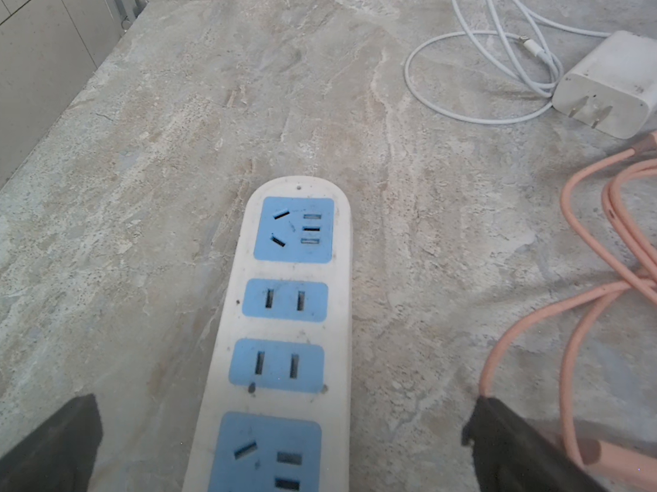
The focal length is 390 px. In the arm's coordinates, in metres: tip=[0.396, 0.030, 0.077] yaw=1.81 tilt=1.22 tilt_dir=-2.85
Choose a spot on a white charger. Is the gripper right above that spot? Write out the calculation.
White charger: at (631, 72)
Spot straight below the gripper: (295, 460)
Offset right in the image ~ 0.197 m
Offset up in the image ~ 0.169 m
Image right, in the arm's axes = (cos(yaw), sin(yaw)) = (cos(1.81), sin(1.81)) = (-0.237, 0.972)
Image up, in the arm's axes = (-sin(yaw), cos(yaw)) = (-0.972, -0.237)
Move = offset right * image right + offset up * image up = 0.197 * (-0.237, 0.972) + 0.169 * (-0.972, -0.237) = (-0.211, 0.151) m
Goal = tip + move = (0.396, 0.030) + (-0.211, 0.151) = (0.185, 0.181) m
Distance to move = sqrt((-0.211)**2 + 0.151**2) = 0.259 m
Lined up (within 0.02 m)? 0.259 >= 0.02, so no
